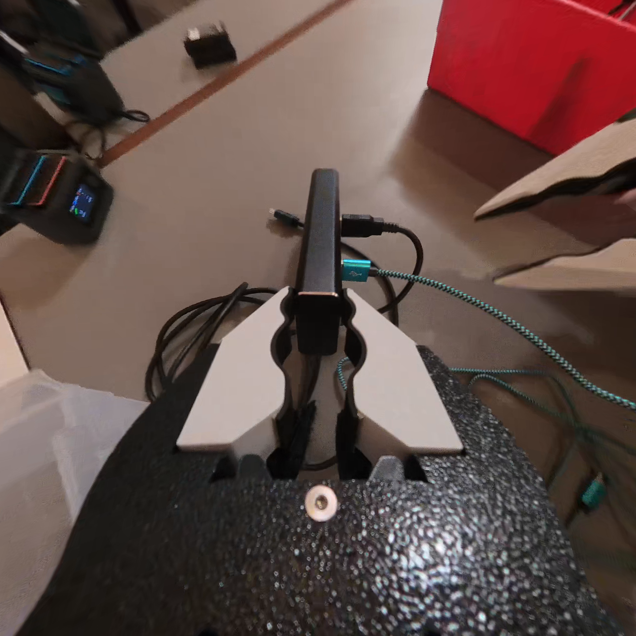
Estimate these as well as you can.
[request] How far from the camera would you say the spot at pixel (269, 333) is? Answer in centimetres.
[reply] I'd estimate 10.0 cm.
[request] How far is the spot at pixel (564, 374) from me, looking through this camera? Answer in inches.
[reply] Close to 8.5 in.
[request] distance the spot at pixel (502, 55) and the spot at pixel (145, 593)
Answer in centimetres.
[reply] Roughly 40.6 cm in a straight line.
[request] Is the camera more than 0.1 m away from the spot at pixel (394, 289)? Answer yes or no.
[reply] yes
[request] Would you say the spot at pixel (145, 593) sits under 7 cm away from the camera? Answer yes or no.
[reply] yes
